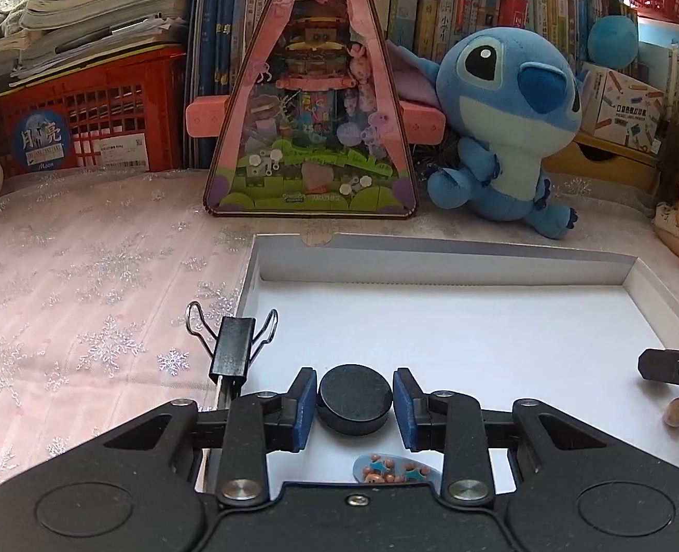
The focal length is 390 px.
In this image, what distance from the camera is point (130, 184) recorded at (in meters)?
0.347

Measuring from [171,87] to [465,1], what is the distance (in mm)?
330

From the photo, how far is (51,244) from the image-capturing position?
0.263 meters

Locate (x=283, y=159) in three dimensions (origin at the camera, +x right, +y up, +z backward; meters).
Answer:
(-0.046, 0.096, -0.308)

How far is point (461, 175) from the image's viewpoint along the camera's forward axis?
0.310 metres

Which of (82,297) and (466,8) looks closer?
(82,297)

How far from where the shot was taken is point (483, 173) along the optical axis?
1.016 feet

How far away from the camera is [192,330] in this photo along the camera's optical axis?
20.6 cm

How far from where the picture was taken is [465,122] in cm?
30.6

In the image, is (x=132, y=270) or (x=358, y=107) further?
(x=358, y=107)

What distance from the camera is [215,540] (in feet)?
0.152

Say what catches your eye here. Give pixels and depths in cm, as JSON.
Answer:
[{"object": "black metal binder clip", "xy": [230, 346], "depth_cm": 15.6}, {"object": "shallow white cardboard tray", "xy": [442, 261], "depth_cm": 24.5}, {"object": "round black puck-like disc", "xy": [354, 398], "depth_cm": 16.0}, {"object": "round sticker", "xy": [41, 144], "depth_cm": 34.6}]

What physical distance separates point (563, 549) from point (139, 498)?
6.8 cm

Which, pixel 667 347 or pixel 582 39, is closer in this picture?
pixel 667 347

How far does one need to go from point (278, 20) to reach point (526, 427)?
0.930ft

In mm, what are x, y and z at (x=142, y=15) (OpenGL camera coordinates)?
(-192, 249, -273)

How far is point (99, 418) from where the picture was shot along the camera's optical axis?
6.00 inches

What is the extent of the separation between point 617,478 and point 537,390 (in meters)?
0.149
